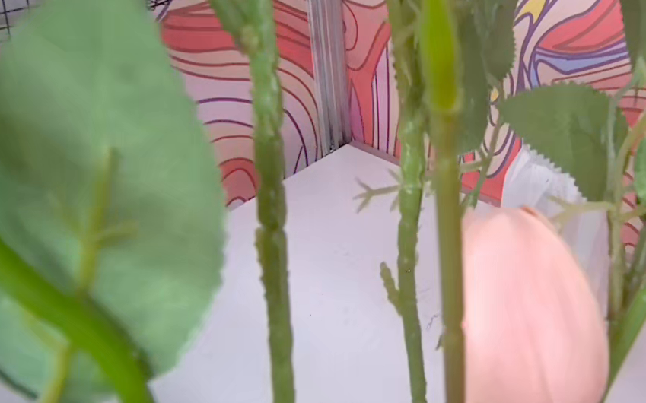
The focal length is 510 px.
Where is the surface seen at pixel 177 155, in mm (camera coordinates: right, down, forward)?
(-18, -6, 76)

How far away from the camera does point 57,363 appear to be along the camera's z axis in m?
0.082

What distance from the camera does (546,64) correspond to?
0.557m

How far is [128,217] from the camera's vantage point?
0.078 m

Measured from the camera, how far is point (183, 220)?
0.256 ft

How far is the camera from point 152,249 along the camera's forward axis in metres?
0.079

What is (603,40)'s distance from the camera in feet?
1.637

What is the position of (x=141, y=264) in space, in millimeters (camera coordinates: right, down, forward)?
(-24, 8, 80)

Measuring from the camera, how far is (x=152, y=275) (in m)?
0.080

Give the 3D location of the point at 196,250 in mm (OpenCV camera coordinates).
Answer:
(-17, 7, 79)

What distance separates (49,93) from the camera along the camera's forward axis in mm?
76

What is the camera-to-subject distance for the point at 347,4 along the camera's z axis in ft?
2.453
